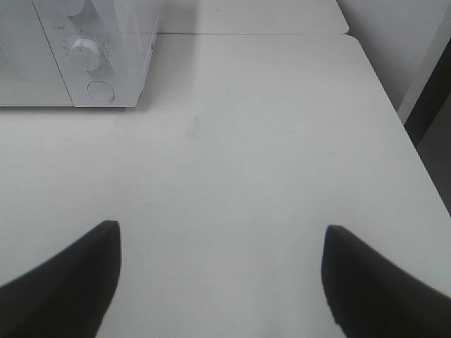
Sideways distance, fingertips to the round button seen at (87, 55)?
Left 16.5cm
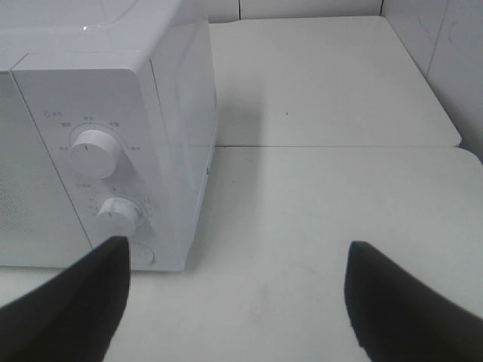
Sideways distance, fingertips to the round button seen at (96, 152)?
Left 11.0cm
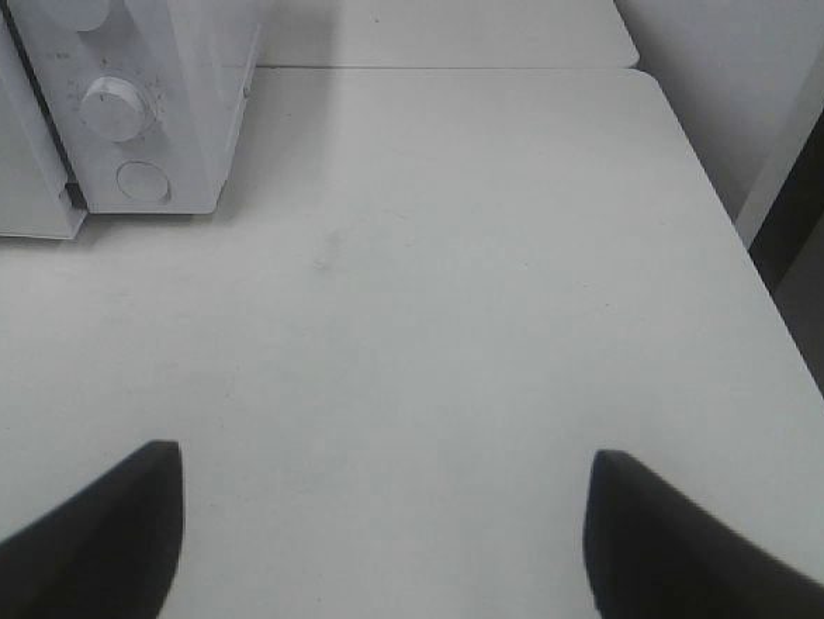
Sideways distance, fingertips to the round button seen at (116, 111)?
Left 16.5cm
